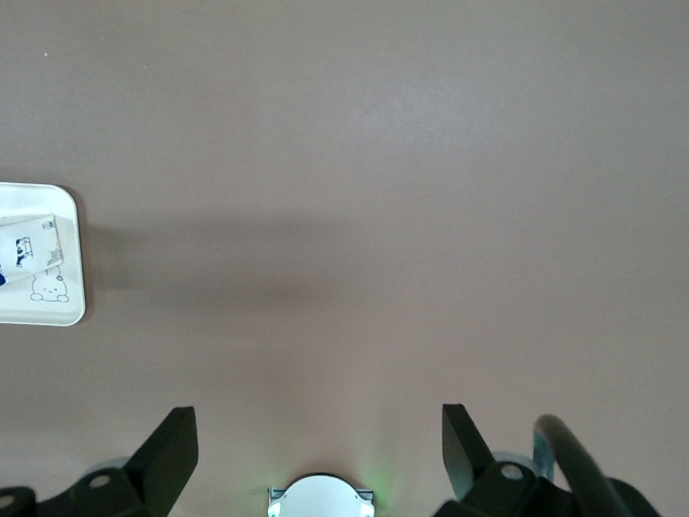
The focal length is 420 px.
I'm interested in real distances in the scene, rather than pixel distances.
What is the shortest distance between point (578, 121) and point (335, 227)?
37.5 centimetres

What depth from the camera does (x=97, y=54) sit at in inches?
22.21

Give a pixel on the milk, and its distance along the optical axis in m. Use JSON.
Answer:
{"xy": [27, 253], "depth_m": 0.556}

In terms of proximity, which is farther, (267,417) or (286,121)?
(267,417)

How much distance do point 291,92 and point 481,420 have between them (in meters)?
0.597

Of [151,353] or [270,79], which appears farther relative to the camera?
[151,353]

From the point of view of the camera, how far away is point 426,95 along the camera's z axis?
574mm

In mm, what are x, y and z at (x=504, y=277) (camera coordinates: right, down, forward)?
(240, 26, 635)

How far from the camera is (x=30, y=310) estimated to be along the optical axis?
25.40 inches

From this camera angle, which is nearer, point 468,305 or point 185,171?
point 185,171

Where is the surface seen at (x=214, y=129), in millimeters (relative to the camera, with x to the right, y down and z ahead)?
(-187, -184, 587)

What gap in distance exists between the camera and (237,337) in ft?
2.171

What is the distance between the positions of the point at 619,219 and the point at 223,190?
58.5 cm

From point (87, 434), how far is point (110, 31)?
0.638 meters

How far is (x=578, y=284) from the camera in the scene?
0.636 m

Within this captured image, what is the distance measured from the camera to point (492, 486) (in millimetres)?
100

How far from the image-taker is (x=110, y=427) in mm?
703

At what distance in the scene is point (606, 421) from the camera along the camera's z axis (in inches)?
27.29
